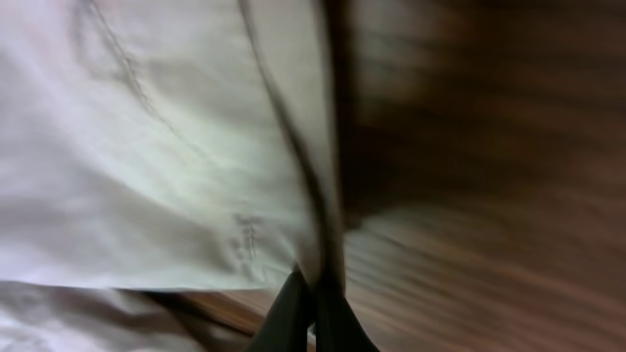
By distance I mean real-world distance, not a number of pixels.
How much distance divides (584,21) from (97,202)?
172 mm

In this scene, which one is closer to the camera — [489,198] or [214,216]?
[489,198]

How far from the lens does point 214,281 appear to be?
14.9 centimetres

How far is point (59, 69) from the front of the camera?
11.0cm

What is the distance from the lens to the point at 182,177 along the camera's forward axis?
11.6 centimetres

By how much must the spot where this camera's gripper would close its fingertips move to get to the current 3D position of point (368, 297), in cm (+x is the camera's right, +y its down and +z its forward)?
(2.3, 1.3, 2.9)

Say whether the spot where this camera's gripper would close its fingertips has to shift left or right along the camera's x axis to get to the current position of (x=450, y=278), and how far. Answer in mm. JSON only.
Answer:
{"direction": "right", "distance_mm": 48}

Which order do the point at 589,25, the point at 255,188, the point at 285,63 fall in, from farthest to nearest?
the point at 255,188 → the point at 285,63 → the point at 589,25

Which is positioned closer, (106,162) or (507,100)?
(507,100)

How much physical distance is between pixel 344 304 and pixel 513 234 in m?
0.056

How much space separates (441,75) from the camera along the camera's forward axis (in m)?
0.076

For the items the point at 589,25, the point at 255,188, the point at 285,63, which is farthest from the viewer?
the point at 255,188

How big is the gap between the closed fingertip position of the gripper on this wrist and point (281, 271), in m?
0.041

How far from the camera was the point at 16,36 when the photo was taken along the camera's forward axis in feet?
0.352

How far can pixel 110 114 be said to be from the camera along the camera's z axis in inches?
4.42

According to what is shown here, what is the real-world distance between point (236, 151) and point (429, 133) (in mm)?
60

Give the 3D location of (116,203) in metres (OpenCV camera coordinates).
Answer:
(-0.083, 0.012, 0.135)

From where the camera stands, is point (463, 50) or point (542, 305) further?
point (542, 305)

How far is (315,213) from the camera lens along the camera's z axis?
11.1 cm

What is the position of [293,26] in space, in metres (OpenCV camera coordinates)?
(-0.004, -0.038, 0.081)

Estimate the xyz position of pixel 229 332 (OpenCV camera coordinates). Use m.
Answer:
(-0.043, 0.085, 0.170)

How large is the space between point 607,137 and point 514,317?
0.067 m

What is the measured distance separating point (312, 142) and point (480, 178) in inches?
1.90

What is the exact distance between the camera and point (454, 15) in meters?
0.069

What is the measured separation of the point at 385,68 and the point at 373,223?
4.9cm

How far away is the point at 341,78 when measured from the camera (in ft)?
0.276

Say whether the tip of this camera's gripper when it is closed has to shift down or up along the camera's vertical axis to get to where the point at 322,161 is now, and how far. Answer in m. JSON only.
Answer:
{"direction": "up", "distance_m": 0.039}
